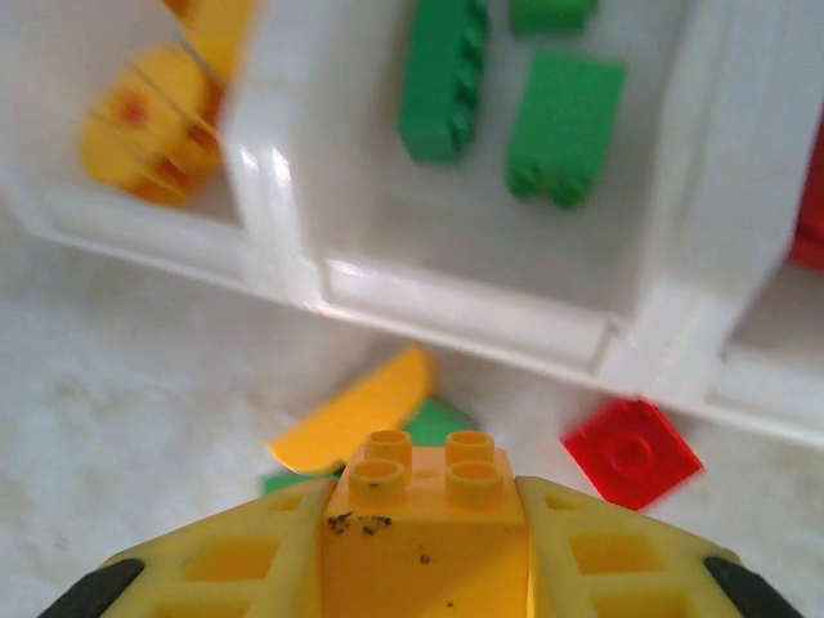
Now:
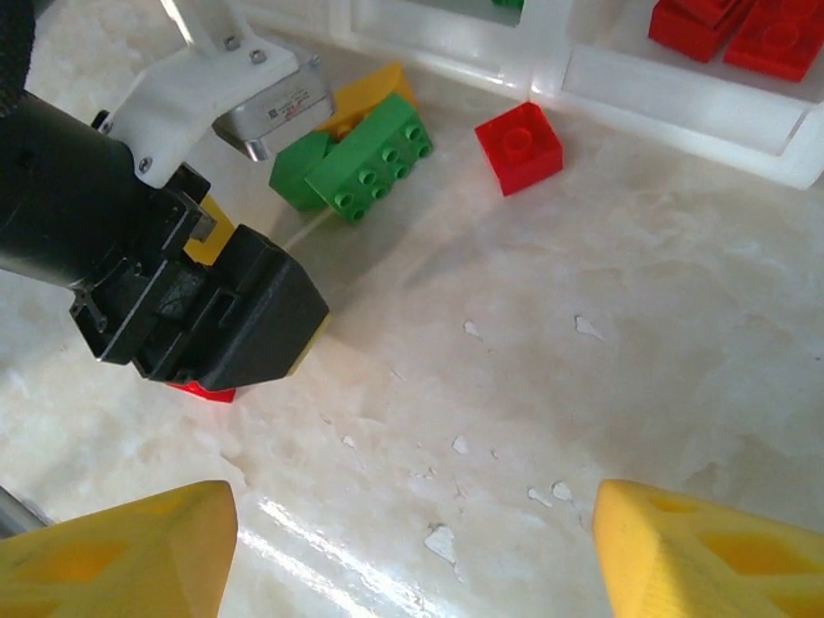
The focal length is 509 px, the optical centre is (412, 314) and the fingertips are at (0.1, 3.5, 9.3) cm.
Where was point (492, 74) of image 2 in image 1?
[584, 372]
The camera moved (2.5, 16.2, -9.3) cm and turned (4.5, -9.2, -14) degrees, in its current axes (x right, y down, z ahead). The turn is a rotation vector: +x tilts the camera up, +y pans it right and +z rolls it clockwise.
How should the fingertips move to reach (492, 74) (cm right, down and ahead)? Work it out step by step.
Match in image 1: (584, 372)
Lens distortion: small
Without the rotation = (584, 372) rotated by (-4.5, 9.2, 14) degrees = (657, 472)
Shift in y = 472 - 74 = 398 px
Pixels from centre = 472 - 314 = 158 px
Depth = (focal length * move down - pixels from centre * move ahead) / shift = (509 * 16.2 - 158 * (-9.3)) / 398 = (8245.8 - (-1469.4)) / 398 = 9715.2 / 398 = 24.4 cm
Right of the camera = (x - centre x) * depth / focal length = (492 - 412) * 24.4 / 509 = 3.8 cm
Down from the camera = (y - centre y) * depth / focal length = (74 - 314) * 24.4 / 509 = -11.5 cm
Offset = (right, down, depth) - fingertips = (3.8, -11.5, 24.4) - (0.1, 3.5, 9.3) = (3.7, -15.0, 15.1) cm
Between the fingers? no
